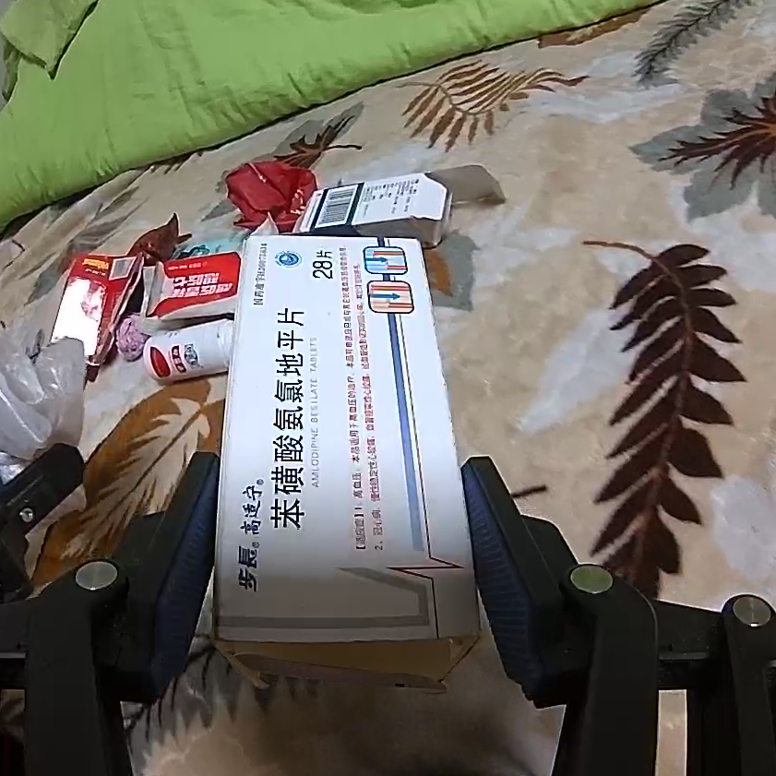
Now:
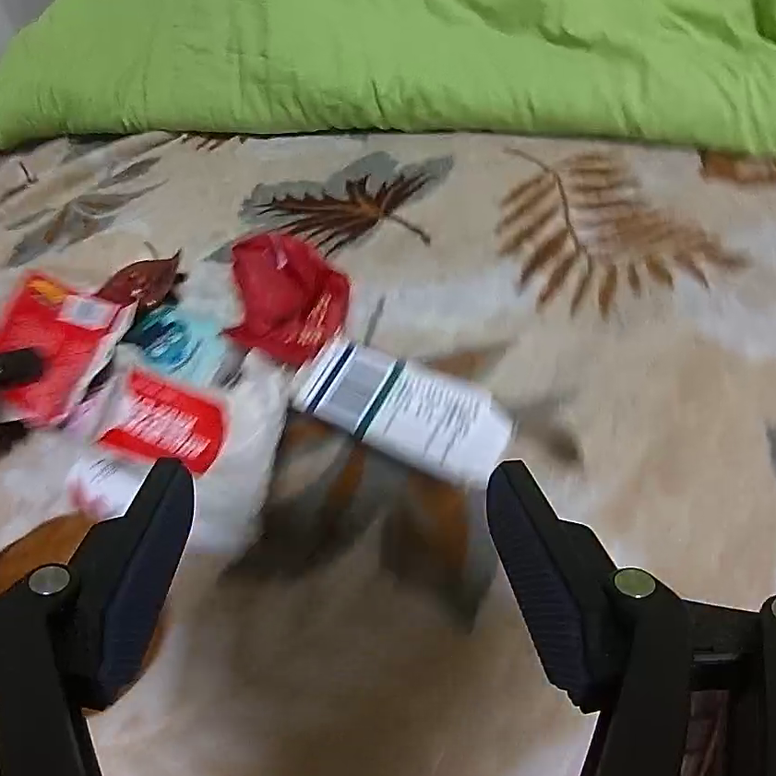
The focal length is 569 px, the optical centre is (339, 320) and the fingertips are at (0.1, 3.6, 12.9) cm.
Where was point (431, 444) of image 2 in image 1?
[395, 210]
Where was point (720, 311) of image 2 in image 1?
[569, 102]
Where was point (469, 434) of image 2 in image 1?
[418, 193]
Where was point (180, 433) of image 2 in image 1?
[211, 281]
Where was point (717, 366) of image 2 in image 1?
[577, 128]
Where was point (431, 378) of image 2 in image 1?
[383, 180]
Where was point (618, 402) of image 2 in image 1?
[513, 163]
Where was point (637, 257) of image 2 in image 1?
[503, 99]
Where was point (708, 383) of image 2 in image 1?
[574, 137]
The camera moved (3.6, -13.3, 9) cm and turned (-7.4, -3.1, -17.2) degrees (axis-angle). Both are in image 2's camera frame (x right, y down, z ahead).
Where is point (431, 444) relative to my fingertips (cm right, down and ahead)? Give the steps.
Same point in image 1: (395, 210)
Lens distortion: small
With the camera's turn undone = (395, 210) rotated by (7.4, 3.1, 17.2) degrees = (471, 159)
Disparity in y = 159 - 444 = -285 px
Pixels from centre = 159 - 320 = -161 px
Depth = (focal length × move down - pixels from centre × move ahead) / disparity = (569 × (-13.3) - (-161) × 9) / (-285) = (-7567.7 - (-1449)) / (-285) = -6118.7 / (-285) = 21.5 cm
Right of the camera ≈ 3.6 cm
Down from the camera ≈ 4.8 cm
From the fingertips = (right, down, depth) - fingertips = (3.6, 4.8, 21.5) - (0.1, 3.6, 12.9) = (3.5, 1.2, 8.6) cm
Between the fingers? no
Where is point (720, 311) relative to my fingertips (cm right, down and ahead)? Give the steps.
Same point in image 1: (569, 102)
Lens distortion: too large to triangulate
Depth by eye ≈ 23.1 cm
Right of the camera ≈ 18.5 cm
Down from the camera ≈ -0.4 cm
From the fingertips = (right, down, depth) - fingertips = (18.5, -0.4, 23.1) - (0.1, 3.6, 12.9) = (18.4, -4.0, 10.2) cm
Between the fingers? no
